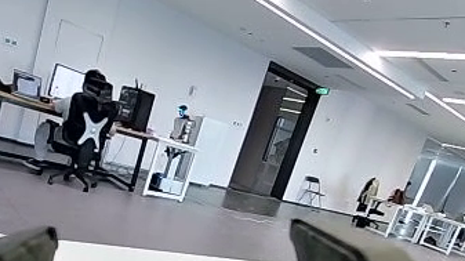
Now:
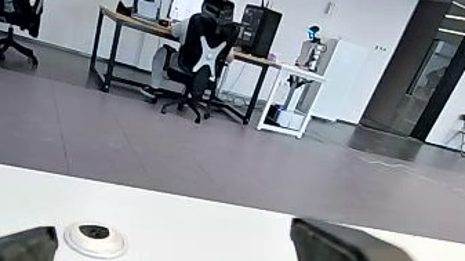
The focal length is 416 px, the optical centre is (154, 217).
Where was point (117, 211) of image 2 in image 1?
out of view
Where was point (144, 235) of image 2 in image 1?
out of view
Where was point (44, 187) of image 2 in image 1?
out of view
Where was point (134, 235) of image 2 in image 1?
out of view
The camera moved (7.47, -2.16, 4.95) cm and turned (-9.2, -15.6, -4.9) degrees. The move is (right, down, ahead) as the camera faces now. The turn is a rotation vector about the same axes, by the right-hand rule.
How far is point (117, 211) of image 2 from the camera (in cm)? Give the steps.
Same point in image 1: out of view, so can't triangulate
Estimated depth ≈ 45.6 cm
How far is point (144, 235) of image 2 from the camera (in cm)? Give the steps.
Same point in image 1: out of view, so can't triangulate
Estimated depth ≈ 42.7 cm
